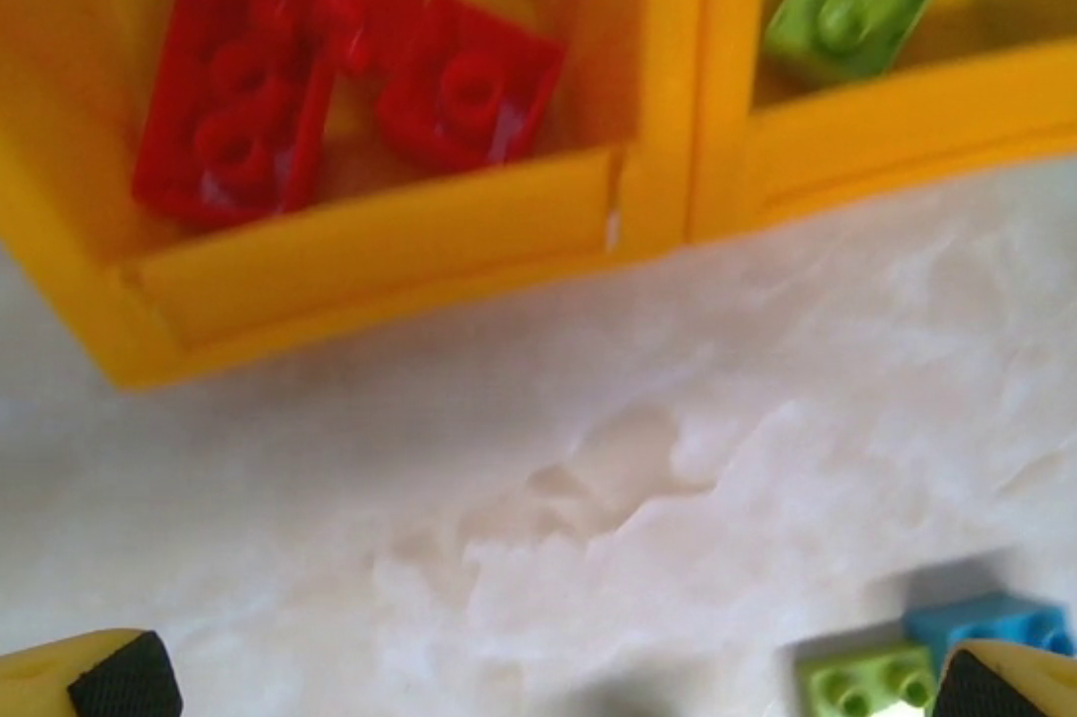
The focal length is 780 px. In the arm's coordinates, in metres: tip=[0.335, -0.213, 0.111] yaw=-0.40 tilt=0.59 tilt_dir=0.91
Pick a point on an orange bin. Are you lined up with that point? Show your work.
Orange bin: pixel (1048, 48)
Where the gripper would land: (486, 577)
Gap right in the image ≈ 0.117 m
Gap up in the image ≈ 0.117 m
Image right, in the arm's axes = (cos(yaw), sin(yaw)) = (cos(-0.40), sin(-0.40)) = (0.921, -0.389)
Image up, in the arm's axes = (-sin(yaw), cos(yaw)) = (0.389, 0.921)
Move = gap right × image right + gap up × image up = 0.117 × (0.921, -0.389) + 0.117 × (0.389, 0.921) = (0.153, 0.062) m
New position = tip + move = (0.335, -0.213) + (0.153, 0.062) = (0.488, -0.151) m
Distance to move = √(0.153² + 0.062²) = 0.165 m
Lined up (within 0.02 m)? 0.165 ≥ 0.02, so no
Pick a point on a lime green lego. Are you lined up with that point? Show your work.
Lime green lego: pixel (846, 18)
Where the gripper would land: (486, 577)
Gap right in the image ≈ 0.089 m
Gap up in the image ≈ 0.140 m
Image right, in the arm's axes = (cos(yaw), sin(yaw)) = (cos(-0.40), sin(-0.40)) = (0.921, -0.389)
Image up, in the arm's axes = (-sin(yaw), cos(yaw)) = (0.389, 0.921)
Move = gap right × image right + gap up × image up = 0.089 × (0.921, -0.389) + 0.140 × (0.389, 0.921) = (0.136, 0.094) m
New position = tip + move = (0.335, -0.213) + (0.136, 0.094) = (0.471, -0.119) m
Distance to move = √(0.136² + 0.094²) = 0.165 m
Lined up (within 0.02 m)? 0.165 ≥ 0.02, so no
